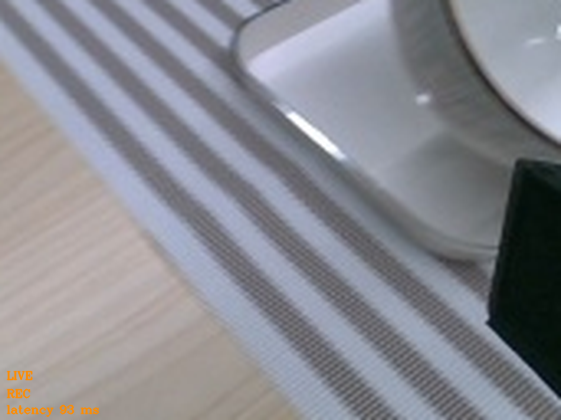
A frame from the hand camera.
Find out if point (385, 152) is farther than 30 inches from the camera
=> no
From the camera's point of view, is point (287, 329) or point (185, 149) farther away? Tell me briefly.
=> Checking point (185, 149) against point (287, 329), the farther from the camera turns out to be point (185, 149).
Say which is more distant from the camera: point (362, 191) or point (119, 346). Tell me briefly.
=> Comparing how far point (362, 191) and point (119, 346) are from the camera, the farther is point (362, 191).
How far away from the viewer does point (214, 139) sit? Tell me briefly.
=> The camera is separated from point (214, 139) by 12.2 inches.
